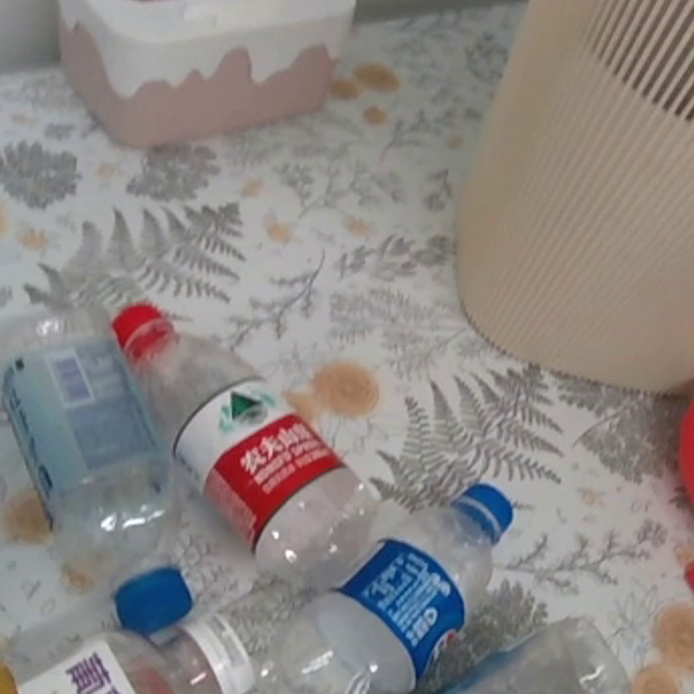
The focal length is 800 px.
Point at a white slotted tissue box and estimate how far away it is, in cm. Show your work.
Position in the image: (204, 29)
Endpoints: (62, 45), (352, 9)
Size in pixels = √((352 - 62)² + (45 - 9)²) = 292 px
Real size ≈ 20.1 cm
Depth = focal length · real size / size in pixels = 800 · 20.1 / 292 = 55.1 cm
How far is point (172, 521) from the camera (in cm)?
36.4
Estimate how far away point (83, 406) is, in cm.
36.7
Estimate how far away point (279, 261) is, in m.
0.524
